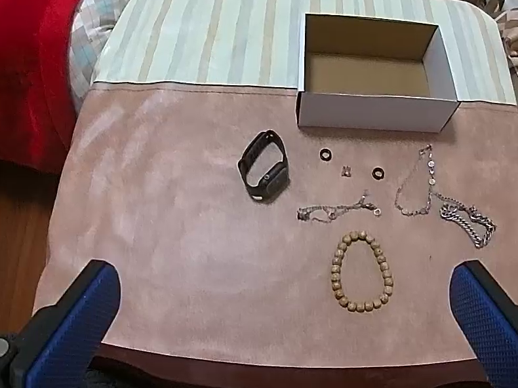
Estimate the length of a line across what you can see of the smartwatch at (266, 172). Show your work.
Physical size ≈ 6.7 cm
Opposite edges: (253, 139), (276, 195)
Size in the image = √((276 - 253)² + (195 - 139)²) = 61 px
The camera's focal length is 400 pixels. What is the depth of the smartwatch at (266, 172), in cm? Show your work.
Distance from the camera = focal length · physical size / size in the image = 400 · 6.7 / 61 = 43.9 cm
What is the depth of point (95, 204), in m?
0.418
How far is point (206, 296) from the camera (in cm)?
37.7
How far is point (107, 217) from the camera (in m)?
0.412
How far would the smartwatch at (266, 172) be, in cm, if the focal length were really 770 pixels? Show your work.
Distance from the camera = focal length · physical size / size in the image = 770 · 6.7 / 61 = 84.6 cm
